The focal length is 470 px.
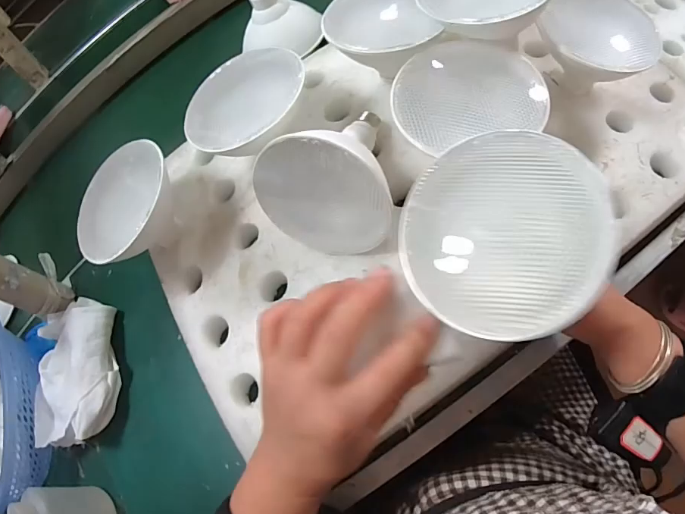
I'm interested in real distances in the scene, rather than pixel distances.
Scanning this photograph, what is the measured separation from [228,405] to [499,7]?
15.66 inches

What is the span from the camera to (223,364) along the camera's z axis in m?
0.399

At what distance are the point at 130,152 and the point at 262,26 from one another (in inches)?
9.64

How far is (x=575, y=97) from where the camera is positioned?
0.394 m

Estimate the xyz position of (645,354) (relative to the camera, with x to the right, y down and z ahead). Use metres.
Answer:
(0.202, 0.067, 0.261)

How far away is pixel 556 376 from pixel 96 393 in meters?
0.540

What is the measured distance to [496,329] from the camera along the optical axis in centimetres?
22.8

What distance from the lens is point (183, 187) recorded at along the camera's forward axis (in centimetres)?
46.9

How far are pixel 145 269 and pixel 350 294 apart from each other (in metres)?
0.352

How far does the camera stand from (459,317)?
0.240 m

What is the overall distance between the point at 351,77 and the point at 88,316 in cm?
38.0

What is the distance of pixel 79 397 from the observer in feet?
1.364

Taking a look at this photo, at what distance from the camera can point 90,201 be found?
401 millimetres

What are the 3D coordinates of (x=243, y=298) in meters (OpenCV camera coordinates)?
(-0.089, 0.036, 0.411)

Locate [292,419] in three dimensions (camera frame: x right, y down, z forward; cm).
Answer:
(-3.1, 9.1, 25.5)

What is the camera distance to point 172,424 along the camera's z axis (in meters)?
0.432

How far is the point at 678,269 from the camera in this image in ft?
3.267
